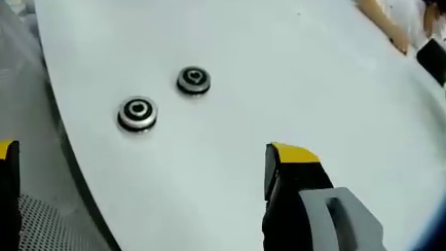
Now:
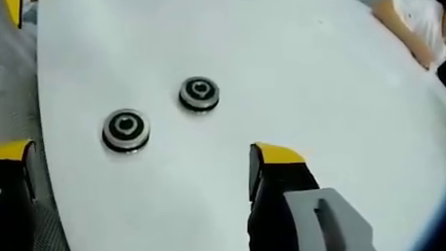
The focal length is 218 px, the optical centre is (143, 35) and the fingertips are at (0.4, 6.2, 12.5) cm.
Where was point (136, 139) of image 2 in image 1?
[146, 120]
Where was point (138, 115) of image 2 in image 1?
[147, 101]
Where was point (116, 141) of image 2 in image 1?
[130, 122]
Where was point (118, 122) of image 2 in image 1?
[131, 107]
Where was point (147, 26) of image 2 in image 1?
[141, 23]
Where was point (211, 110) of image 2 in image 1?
[204, 93]
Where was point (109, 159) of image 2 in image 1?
[125, 139]
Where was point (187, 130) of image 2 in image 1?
[187, 111]
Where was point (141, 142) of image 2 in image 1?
[151, 122]
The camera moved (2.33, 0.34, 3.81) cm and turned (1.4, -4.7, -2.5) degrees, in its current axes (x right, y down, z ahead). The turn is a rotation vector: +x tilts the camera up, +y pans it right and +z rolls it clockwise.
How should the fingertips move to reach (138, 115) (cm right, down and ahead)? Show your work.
Same point in image 1: (147, 101)
Lens distortion: small
Without the rotation = (147, 101) rotated by (-1.4, 4.7, 2.5) degrees = (162, 108)
Disparity in x = 162 - 138 = 24 px
Pixels from centre = 162 - 143 = 19 px
Depth = (focal length * move right - pixels from centre * move ahead) / disparity = (218 * 2.33 - 19 * 3.81) / 24 = (507.94 - 72.39) / 24 = 435.55 / 24 = 18.1 cm
Right of the camera: about -0.4 cm
Down from the camera: about 7.1 cm
Offset = (right, down, depth) - fingertips = (-0.4, 7.1, 18.1) - (0.4, 6.2, 12.5) = (-0.8, 0.9, 5.6) cm
Between the fingers? no
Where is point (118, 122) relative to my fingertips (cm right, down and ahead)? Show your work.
Same point in image 1: (131, 107)
Lens distortion: small
Without the rotation = (131, 107) rotated by (-1.4, 4.7, 2.5) degrees = (146, 113)
Disparity in x = 146 - 118 = 28 px
Pixels from centre = 146 - 143 = 3 px
Depth = (focal length * move right - pixels from centre * move ahead) / disparity = (218 * 2.33 - 3 * 3.81) / 28 = (507.94 - 11.43) / 28 = 496.51 / 28 = 17.7 cm
Right of the camera: about -2.1 cm
Down from the camera: about 7.6 cm
Offset = (right, down, depth) - fingertips = (-2.1, 7.6, 17.7) - (0.4, 6.2, 12.5) = (-2.5, 1.4, 5.2) cm
Between the fingers? no
